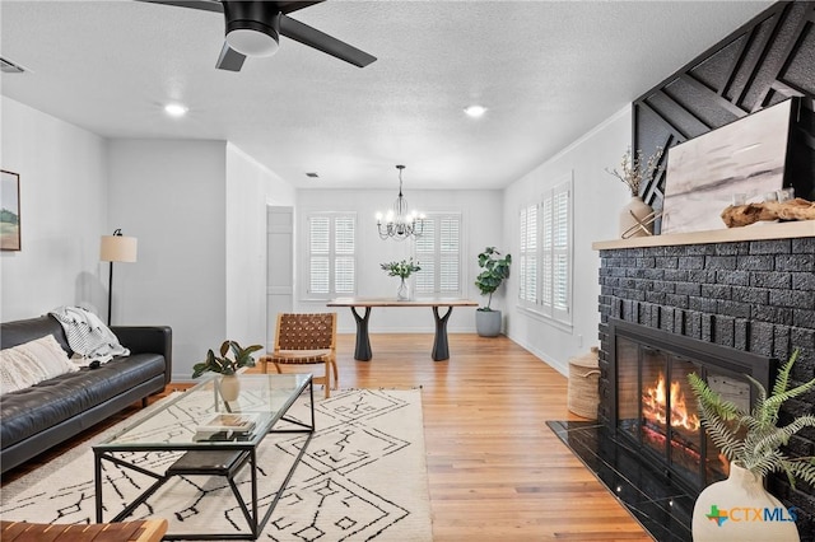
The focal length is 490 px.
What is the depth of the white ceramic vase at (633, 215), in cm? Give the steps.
Opposite edges: (636, 196), (636, 237)
Real size ≈ 28.0 cm
Apparent size = 237 - 196 = 41 px
Depth = focal length · real size / apparent size = 490 · 28.0 / 41 = 334.6 cm
